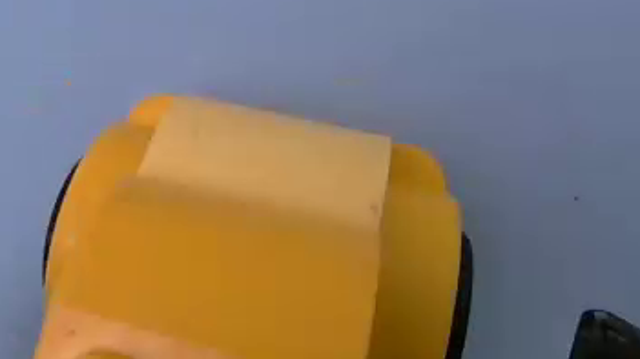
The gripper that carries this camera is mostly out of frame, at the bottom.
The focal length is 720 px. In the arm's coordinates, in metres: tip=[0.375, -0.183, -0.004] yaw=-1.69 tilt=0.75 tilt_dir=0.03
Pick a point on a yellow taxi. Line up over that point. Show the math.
Yellow taxi: at (236, 270)
Where the gripper would land: (224, 356)
Error right in the picture ≈ 0.004 m
Error up in the picture ≈ 0.011 m
Picture right, in the arm's axes = (cos(yaw), sin(yaw)) = (cos(-1.69), sin(-1.69)) = (-0.119, -0.993)
Picture up, in the arm's axes = (-sin(yaw), cos(yaw)) = (0.993, -0.119)
Move = error right × picture right + error up × picture up = 0.004 × (-0.119, -0.993) + 0.011 × (0.993, -0.119) = (0.010, -0.005) m
Goal = tip + move = (0.375, -0.183) + (0.010, -0.005) = (0.385, -0.188) m
Length of the move = √(0.010² + (-0.005)²) = 0.011 m
Lined up already (within 0.02 m)? 0.011 < 0.02, so yes
